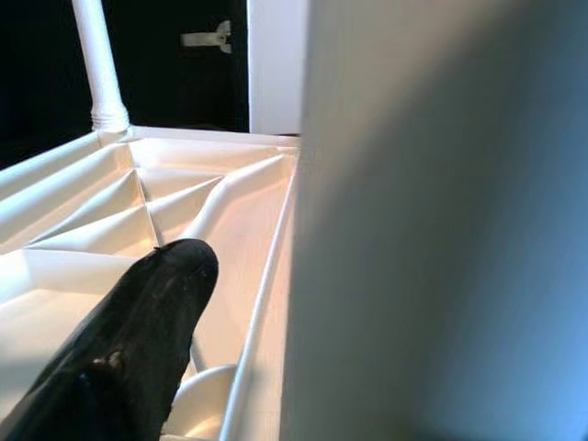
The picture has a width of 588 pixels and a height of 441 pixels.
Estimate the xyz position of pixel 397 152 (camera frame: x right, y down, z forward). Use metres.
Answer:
(0.021, -0.013, 0.074)

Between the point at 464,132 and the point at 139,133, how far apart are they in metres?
0.479

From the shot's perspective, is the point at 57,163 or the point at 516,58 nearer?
the point at 516,58

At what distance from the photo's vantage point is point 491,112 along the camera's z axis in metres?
0.062

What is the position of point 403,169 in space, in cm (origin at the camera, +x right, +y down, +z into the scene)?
(2.2, -0.9, 7.4)

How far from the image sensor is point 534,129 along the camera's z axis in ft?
0.195

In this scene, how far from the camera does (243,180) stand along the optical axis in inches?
16.55

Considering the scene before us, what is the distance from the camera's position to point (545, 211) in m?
0.062

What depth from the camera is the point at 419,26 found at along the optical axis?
72mm

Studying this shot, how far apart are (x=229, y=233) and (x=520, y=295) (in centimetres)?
27.1

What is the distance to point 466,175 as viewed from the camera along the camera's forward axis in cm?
6.6

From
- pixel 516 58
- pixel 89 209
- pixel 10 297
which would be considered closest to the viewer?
pixel 516 58

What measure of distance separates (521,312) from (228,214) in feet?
1.032

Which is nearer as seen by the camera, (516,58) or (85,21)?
(516,58)

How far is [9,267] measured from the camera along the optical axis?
0.796 ft

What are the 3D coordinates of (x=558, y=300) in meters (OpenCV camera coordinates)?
(0.047, 0.015, 0.065)

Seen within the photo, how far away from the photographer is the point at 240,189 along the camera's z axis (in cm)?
41.4

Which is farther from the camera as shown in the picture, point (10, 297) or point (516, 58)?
point (10, 297)

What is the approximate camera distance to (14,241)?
0.937ft

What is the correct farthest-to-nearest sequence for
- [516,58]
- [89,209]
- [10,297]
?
[89,209], [10,297], [516,58]

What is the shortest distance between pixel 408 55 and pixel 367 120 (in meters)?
0.015
